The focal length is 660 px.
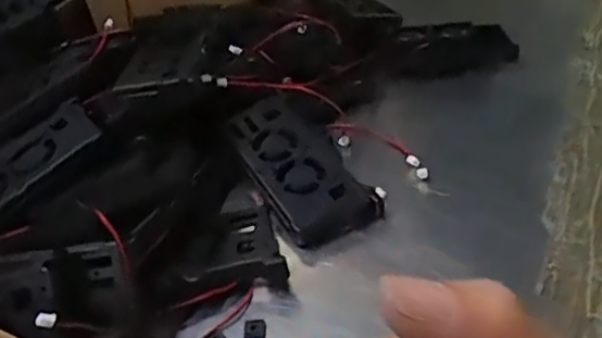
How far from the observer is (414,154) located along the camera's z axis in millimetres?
517

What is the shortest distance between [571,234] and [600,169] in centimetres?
7.3

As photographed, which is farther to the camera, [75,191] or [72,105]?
[72,105]

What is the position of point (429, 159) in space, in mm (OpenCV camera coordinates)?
(100, -8, 510)

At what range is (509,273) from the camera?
40.6 cm

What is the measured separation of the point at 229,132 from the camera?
0.534 metres

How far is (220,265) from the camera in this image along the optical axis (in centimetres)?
42.8

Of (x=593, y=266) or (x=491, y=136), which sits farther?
(x=491, y=136)

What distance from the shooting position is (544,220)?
0.446 meters

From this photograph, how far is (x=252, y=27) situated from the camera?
2.135ft

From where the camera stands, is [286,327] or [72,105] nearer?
[286,327]

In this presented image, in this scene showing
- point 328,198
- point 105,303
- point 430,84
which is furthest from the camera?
point 430,84

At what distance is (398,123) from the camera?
0.550 meters

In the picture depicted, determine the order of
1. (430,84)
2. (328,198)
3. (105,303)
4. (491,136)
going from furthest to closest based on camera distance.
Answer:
(430,84) → (491,136) → (328,198) → (105,303)

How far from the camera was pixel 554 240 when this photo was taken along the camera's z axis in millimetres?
431

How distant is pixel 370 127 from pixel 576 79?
188 millimetres

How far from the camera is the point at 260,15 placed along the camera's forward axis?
2.166ft

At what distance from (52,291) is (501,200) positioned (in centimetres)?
30.3

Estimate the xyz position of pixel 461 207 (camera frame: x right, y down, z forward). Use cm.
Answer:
(11.4, 2.7, 46.6)

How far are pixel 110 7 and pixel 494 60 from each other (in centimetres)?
39.8

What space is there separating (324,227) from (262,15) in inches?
11.20

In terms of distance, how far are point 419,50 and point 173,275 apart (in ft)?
1.050

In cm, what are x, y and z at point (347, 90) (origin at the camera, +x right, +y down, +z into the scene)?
(4.2, -7.0, 58.9)
